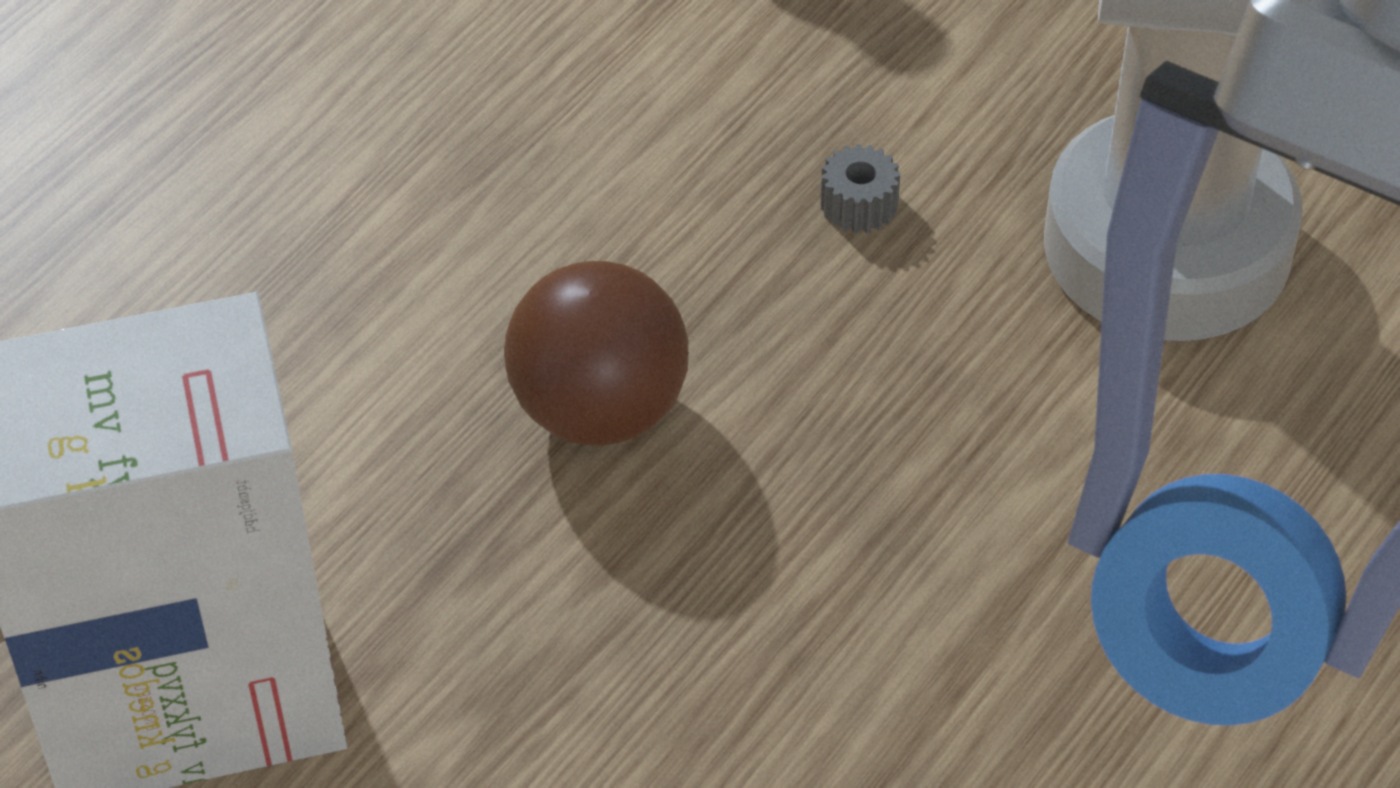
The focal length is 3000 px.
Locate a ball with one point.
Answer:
[596,352]

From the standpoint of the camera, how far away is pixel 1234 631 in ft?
3.439

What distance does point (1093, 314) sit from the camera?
1.130m

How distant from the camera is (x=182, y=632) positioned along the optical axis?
0.943m

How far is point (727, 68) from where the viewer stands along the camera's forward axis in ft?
3.990

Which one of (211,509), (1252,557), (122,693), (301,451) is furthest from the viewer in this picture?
(301,451)

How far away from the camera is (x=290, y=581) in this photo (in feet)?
3.073

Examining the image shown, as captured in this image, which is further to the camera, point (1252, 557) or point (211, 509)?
point (211, 509)

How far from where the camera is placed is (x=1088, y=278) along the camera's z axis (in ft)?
3.668

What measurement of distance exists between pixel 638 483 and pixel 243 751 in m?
0.178

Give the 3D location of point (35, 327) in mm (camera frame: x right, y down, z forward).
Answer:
(-251, -25, 1134)

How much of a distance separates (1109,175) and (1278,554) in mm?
408

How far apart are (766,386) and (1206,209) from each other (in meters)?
0.174

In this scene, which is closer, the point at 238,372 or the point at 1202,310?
the point at 238,372

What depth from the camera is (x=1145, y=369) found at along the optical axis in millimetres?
726

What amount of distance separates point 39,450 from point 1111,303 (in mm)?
338

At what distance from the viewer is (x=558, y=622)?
105.1 cm

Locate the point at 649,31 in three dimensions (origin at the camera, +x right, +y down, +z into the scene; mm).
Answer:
(-21, -148, 1229)
